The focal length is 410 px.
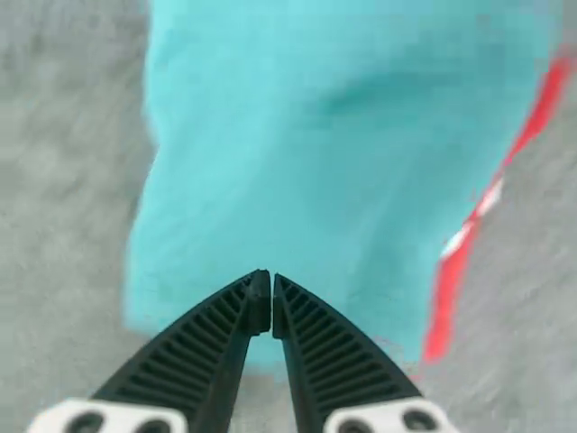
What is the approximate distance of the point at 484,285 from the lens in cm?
25.2

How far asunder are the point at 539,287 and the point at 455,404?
0.095m

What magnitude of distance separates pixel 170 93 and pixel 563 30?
0.692 feet

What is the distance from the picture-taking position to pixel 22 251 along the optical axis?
0.222 m

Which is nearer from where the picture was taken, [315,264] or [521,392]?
[315,264]

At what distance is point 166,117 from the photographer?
0.685 ft

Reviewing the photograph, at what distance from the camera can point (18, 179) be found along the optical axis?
0.212 m

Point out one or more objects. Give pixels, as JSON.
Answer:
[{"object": "teal shirt", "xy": [333, 162]}]

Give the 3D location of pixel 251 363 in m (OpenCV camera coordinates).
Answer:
(-0.028, 0.089, 0.249)

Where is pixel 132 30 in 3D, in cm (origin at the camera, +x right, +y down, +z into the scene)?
(-8.1, -9.1, 20.0)

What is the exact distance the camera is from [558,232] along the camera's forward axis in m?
0.247

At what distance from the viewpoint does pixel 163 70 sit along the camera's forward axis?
202 mm

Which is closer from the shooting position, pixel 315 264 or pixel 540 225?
pixel 315 264

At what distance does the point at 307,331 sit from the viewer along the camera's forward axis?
0.341 feet

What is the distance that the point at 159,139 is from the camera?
21.2cm

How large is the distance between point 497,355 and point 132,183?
0.248 meters

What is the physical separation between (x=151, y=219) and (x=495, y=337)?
224 millimetres

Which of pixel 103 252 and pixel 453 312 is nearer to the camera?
pixel 103 252
